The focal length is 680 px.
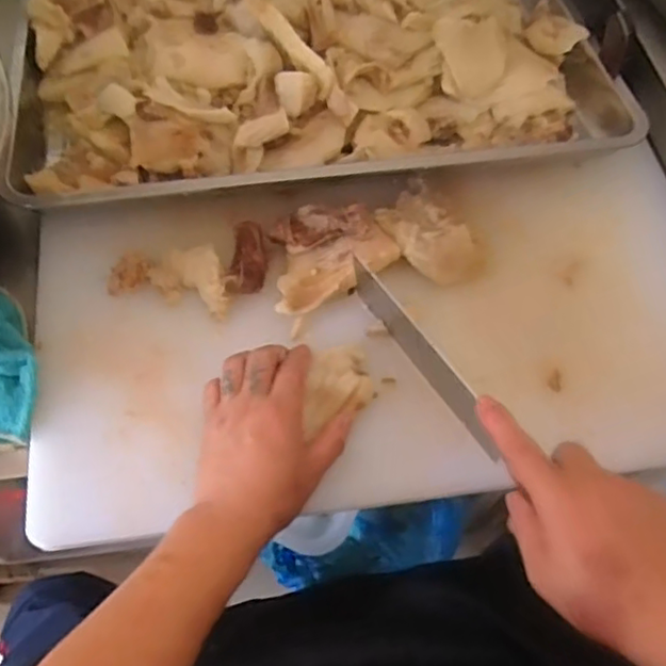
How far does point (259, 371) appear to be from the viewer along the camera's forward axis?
50.0 cm

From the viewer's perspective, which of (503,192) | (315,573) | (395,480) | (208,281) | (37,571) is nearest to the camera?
(395,480)

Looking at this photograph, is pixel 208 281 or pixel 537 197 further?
pixel 537 197

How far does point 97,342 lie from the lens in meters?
0.557

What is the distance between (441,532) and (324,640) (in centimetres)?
52.1

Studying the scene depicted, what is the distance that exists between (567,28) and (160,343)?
545 millimetres

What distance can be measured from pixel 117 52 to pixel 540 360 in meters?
0.497

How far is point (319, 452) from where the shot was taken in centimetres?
48.3

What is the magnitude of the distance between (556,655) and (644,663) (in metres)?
0.147

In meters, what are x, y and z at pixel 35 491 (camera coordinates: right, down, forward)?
(-0.223, 0.119, 0.499)

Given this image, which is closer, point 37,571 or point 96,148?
point 96,148

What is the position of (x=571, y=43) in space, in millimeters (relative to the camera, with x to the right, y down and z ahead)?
(252, -306, 726)

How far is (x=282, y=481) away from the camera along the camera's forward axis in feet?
1.512

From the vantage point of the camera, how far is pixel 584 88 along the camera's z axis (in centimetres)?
71.0

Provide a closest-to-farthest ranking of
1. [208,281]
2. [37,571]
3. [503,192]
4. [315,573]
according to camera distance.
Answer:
[208,281] < [503,192] < [315,573] < [37,571]

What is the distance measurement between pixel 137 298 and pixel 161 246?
5.5 cm

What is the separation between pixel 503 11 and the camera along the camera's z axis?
2.381ft

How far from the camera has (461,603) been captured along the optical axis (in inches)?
21.83

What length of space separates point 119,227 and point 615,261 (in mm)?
456

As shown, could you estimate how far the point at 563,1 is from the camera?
2.556 feet

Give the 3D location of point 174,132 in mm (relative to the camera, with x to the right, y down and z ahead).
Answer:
(-143, -181, 606)

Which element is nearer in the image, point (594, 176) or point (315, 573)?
point (594, 176)

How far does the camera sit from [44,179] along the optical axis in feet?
2.013
